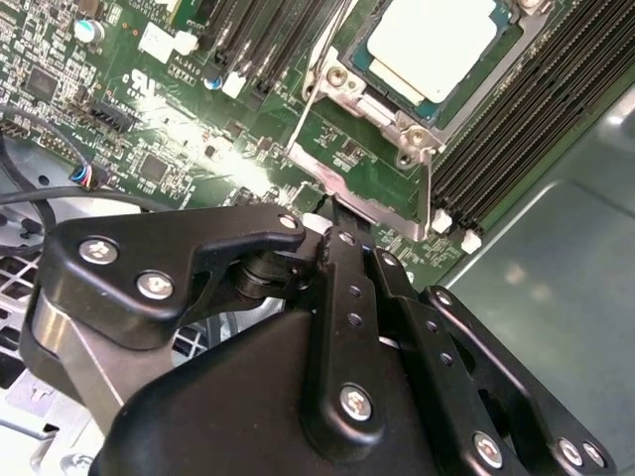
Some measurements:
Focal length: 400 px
Q: Need the farther of pixel x=404, y=376 and the cpu cover near x=342, y=83 from the camera. Format: JSON
A: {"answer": "cpu cover near x=342, y=83"}
Q: camera to pixel x=316, y=140 distance pls
Answer in centimetres. Format: JSON
A: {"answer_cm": 19}
Q: What's the depth to pixel x=568, y=92 (centimetres)? Format: JSON
A: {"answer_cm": 18}
